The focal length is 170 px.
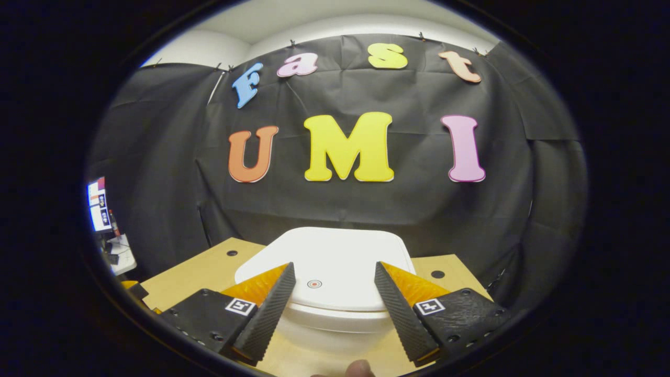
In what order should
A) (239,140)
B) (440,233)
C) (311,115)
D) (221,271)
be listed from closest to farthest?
1. (221,271)
2. (440,233)
3. (311,115)
4. (239,140)

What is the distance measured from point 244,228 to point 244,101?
81.7cm

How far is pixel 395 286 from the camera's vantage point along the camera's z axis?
0.332ft

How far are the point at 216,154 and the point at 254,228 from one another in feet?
1.74

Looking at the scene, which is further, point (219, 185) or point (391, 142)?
point (219, 185)

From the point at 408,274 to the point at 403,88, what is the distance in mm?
742

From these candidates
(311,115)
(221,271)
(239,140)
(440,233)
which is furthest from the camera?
(239,140)

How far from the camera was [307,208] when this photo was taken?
0.70m

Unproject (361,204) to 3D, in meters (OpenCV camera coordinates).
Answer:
(0.095, 0.045, 0.636)

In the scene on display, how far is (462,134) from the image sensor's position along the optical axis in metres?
0.46

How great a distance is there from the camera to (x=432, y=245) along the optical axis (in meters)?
0.57

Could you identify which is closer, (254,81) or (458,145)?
(458,145)

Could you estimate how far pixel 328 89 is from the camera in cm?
60.7

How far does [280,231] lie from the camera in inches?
29.32

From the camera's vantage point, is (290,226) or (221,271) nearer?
(221,271)

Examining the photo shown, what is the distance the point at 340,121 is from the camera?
615 millimetres

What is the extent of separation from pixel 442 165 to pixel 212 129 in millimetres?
1229

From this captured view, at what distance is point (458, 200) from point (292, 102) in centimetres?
85.2

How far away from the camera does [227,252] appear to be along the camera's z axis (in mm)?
599

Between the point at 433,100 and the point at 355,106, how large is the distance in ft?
1.10

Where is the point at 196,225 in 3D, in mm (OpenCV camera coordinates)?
(-919, 232, 779)

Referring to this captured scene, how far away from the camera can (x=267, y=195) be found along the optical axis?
0.73 meters

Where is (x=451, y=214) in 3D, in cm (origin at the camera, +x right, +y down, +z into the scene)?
(43.8, 8.6, 52.8)
